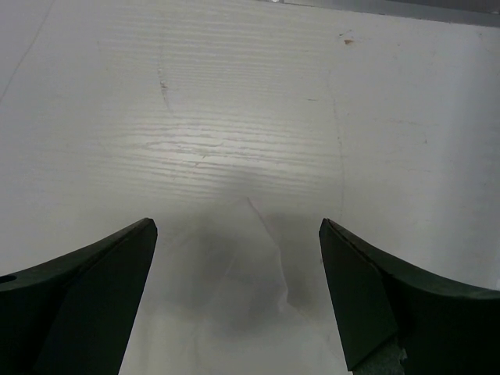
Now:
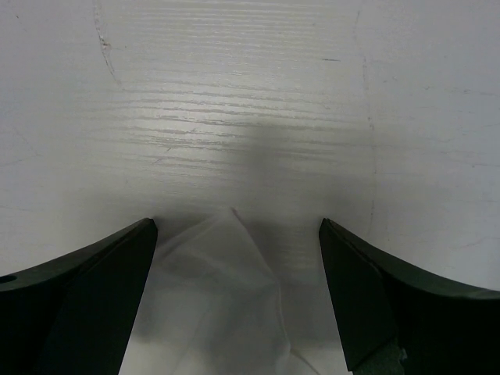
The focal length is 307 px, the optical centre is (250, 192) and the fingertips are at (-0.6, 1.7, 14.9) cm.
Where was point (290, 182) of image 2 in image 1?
[286, 180]
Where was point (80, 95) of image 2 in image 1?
[144, 120]
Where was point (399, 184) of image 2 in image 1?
[360, 182]
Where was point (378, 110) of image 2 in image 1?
[344, 133]
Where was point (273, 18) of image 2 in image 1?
[275, 73]
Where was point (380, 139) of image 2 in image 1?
[346, 152]
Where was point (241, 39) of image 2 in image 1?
[254, 85]
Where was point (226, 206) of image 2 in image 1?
[242, 196]
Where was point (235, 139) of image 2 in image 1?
[249, 150]
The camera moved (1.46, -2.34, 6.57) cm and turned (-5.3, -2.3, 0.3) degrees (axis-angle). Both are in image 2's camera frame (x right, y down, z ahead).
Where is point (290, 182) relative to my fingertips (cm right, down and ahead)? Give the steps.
In image 1: (286, 180)
Lens distortion: small
Without the rotation = (286, 180) rotated by (5.3, 2.3, -0.3) degrees = (299, 151)
Disparity in y = 151 − 182 = -31 px
Pixels from centre = 151 − 192 = -41 px
Depth = (focal length × move down − pixels from centre × move ahead) ÷ disparity = (307 × (-2.34) − (-41) × 6.57) ÷ (-31) = (-718.38 − (-269.37)) ÷ (-31) = -449.01 ÷ (-31) = 14.5 cm
Right of the camera = (x − centre x) × depth ÷ focal length = (290 − 250) × 14.5 ÷ 307 = 1.9 cm
Down from the camera = (y − centre y) × depth ÷ focal length = (182 − 192) × 14.5 ÷ 307 = -0.5 cm
Offset = (right, down, depth) − fingertips = (1.9, -0.5, 14.5) − (-0.6, 1.7, 14.9) = (2.5, -2.2, -0.4) cm
Between the fingers? maybe
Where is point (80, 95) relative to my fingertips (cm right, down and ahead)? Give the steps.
In image 1: (144, 120)
Lens distortion: small
Without the rotation = (144, 120) rotated by (5.3, 2.3, -0.3) degrees = (155, 91)
Disparity in x = 155 − 80 = 75 px
Pixels from centre = 155 − 250 = -95 px
Depth = (focal length × move right − pixels from centre × move ahead) ÷ disparity = (307 × 1.46 − (-95) × 6.57) ÷ 75 = (448.22 − (-624.15)) ÷ 75 = 1072.37 ÷ 75 = 14.3 cm
Right of the camera = (x − centre x) × depth ÷ focal length = (80 − 250) × 14.3 ÷ 307 = -7.9 cm
Down from the camera = (y − centre y) × depth ÷ focal length = (95 − 192) × 14.3 ÷ 307 = -4.5 cm
Offset = (right, down, depth) − fingertips = (-7.9, -4.5, 14.3) − (-0.6, 1.7, 14.9) = (-7.3, -6.2, -0.6) cm
Between the fingers? no
